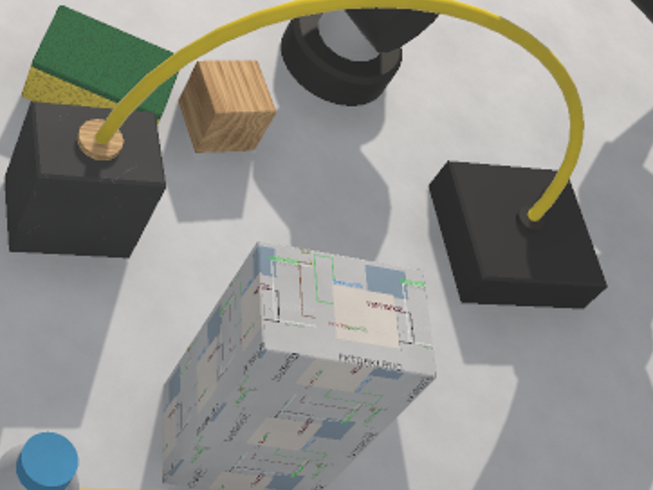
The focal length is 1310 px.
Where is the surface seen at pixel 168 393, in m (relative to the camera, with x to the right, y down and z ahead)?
(-0.099, 0.093, 0.817)

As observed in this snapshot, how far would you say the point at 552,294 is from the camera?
3.224ft

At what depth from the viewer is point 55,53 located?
89.5 cm

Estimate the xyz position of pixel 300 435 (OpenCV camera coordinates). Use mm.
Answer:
(-15, 108, 748)

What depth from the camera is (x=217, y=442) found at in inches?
29.56

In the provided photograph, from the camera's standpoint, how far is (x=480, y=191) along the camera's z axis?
98.8 centimetres

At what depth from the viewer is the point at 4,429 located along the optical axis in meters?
0.772

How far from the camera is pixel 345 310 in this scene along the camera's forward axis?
27.50 inches

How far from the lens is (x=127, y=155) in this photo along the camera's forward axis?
80.8 centimetres

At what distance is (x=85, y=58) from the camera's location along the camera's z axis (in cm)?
90.3

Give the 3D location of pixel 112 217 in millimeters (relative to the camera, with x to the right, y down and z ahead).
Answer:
(-136, -18, 826)

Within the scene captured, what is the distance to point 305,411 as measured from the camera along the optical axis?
0.724 metres
